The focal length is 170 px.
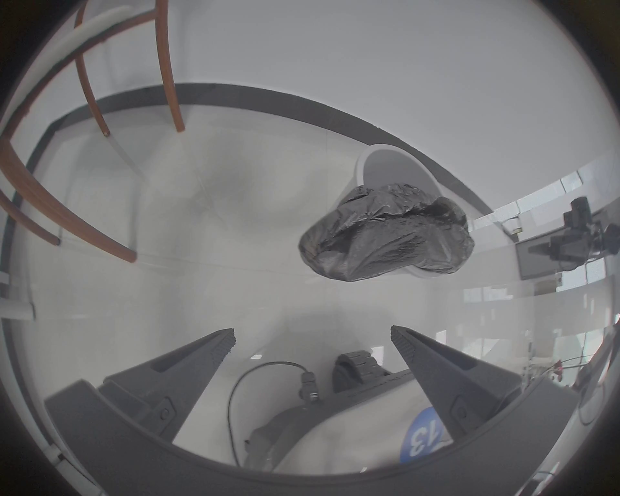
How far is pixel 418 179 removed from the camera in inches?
11.09

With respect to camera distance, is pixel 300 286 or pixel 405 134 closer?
pixel 300 286

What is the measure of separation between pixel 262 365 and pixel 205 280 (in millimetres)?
221

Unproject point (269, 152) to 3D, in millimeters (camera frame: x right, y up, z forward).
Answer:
(-122, 286, 444)

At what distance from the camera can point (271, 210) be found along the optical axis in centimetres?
40.3

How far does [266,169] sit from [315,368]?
0.52 m

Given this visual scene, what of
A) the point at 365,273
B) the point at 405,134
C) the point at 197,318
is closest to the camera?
the point at 365,273

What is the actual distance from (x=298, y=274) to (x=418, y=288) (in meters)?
0.41

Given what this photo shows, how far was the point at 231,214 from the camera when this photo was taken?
0.37 m

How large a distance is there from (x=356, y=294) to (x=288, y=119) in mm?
622

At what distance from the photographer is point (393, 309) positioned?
1.471 feet

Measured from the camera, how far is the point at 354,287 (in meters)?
0.42

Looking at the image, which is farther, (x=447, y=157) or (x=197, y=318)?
(x=447, y=157)

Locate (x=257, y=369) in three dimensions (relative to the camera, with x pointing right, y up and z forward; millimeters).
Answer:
(-115, -258, 304)

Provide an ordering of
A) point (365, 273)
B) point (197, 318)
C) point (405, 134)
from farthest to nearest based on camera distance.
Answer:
point (405, 134) → point (197, 318) → point (365, 273)

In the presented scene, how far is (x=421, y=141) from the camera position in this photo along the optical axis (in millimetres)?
534

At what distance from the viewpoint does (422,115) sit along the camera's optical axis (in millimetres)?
419

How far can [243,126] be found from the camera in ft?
1.44

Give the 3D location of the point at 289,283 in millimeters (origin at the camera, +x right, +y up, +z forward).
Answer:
(-49, -78, 375)

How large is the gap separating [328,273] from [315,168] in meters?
0.43

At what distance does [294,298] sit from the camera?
14.56 inches

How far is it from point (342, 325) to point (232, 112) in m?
0.75

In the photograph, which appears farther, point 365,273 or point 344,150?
point 344,150
